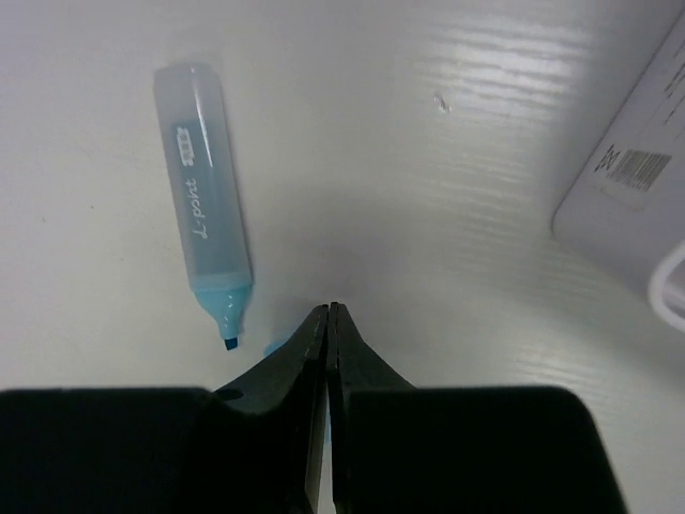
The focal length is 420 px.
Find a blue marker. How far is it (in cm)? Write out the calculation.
Location: (188, 99)
Endpoints: (183, 65), (230, 348)
Apparent size = sqrt((230 - 183)^2 + (348 - 65)^2) = 287 px
Physical size ≈ 10.7 cm
Depth = focal length * physical size / apparent size = 420 * 10.7 / 287 = 15.7 cm
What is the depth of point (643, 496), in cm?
15.3
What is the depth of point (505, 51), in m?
0.132
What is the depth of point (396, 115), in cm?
14.3
